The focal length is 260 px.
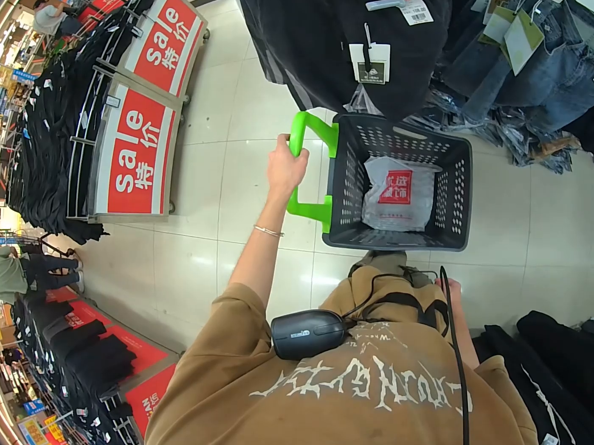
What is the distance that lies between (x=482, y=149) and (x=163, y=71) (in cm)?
169.2

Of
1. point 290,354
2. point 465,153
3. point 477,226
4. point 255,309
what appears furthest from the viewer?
point 477,226

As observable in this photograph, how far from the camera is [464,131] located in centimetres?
94.1

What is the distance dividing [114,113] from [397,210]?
137.5 cm

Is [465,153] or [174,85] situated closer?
[465,153]

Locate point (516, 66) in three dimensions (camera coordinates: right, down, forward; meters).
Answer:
(0.410, -0.313, 0.299)

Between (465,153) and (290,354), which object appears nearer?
(290,354)

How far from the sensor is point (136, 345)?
1.405 meters

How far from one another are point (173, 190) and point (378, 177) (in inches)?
46.87

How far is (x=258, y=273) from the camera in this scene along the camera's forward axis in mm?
398

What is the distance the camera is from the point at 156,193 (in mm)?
1282

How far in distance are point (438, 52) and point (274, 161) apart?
0.370m

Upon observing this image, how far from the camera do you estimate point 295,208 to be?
518mm

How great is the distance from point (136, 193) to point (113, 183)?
0.157 meters

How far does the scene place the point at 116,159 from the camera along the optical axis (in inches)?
39.06

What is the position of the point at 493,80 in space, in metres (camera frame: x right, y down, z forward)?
(0.424, -0.325, 0.393)

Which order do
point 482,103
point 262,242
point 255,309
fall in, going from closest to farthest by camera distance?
point 255,309 → point 262,242 → point 482,103

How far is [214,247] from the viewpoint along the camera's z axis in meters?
1.467

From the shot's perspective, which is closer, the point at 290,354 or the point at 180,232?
the point at 290,354

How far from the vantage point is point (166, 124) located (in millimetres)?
1265

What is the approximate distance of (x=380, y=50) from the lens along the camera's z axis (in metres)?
0.376

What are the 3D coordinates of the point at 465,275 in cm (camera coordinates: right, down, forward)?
(78.0, 25.2, 102.2)

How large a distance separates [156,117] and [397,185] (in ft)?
4.222
